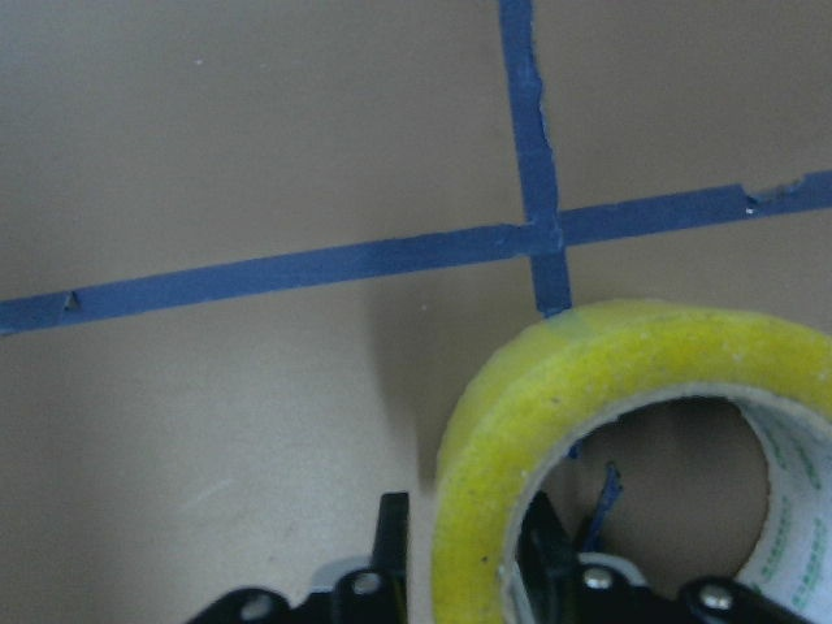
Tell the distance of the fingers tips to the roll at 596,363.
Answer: About 6.9 centimeters from the roll at 596,363.
